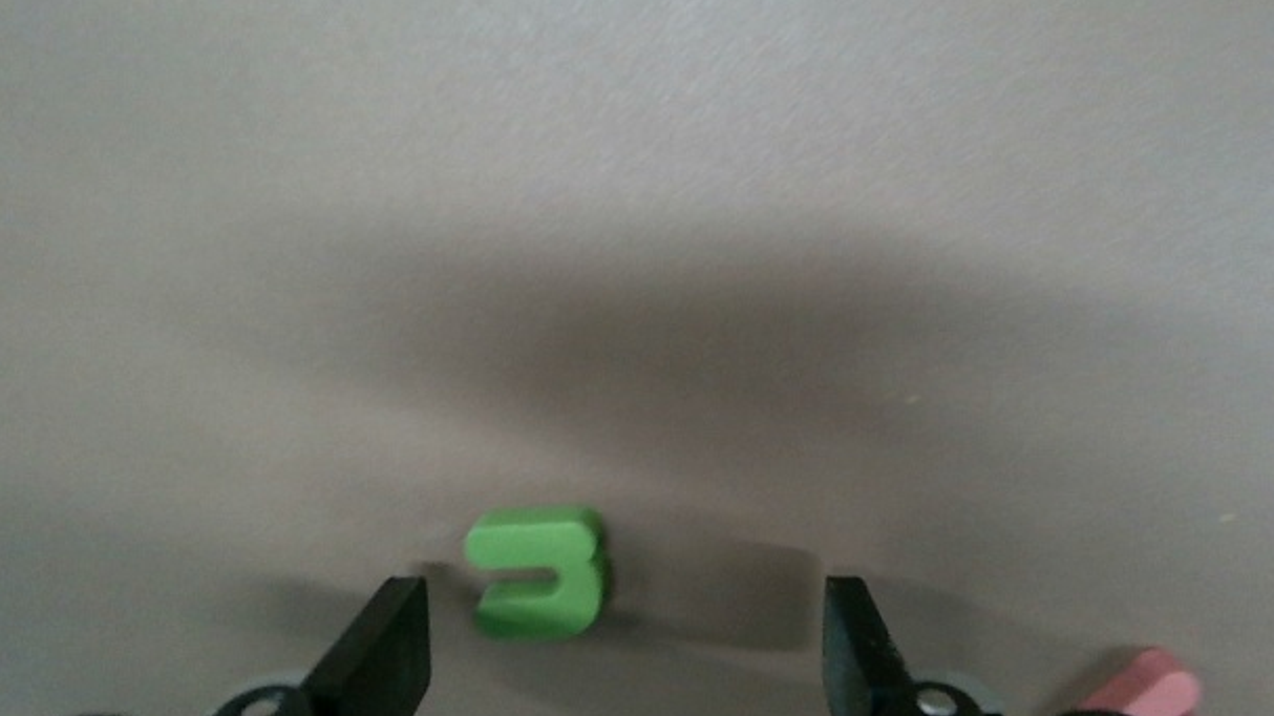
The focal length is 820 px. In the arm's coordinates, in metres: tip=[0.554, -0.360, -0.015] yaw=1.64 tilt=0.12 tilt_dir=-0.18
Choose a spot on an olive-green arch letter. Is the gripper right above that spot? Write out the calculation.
Olive-green arch letter: pixel (584, 580)
Where the gripper would land: (625, 606)
Gap right in the image ≈ -0.006 m
Gap up in the image ≈ 0.013 m
Image right, in the arm's axes = (cos(yaw), sin(yaw)) = (cos(1.64), sin(1.64)) = (-0.069, 0.998)
Image up, in the arm's axes = (-sin(yaw), cos(yaw)) = (-0.998, -0.069)
Move = gap right × image right + gap up × image up = -0.006 × (-0.069, 0.998) + 0.013 × (-0.998, -0.069) = (-0.013, -0.007) m
New position = tip + move = (0.554, -0.360) + (-0.013, -0.007) = (0.541, -0.367) m
Distance to move = √((-0.013)² + (-0.007)²) = 0.015 m
Lined up (within 0.02 m)? 0.015 < 0.02, so yes
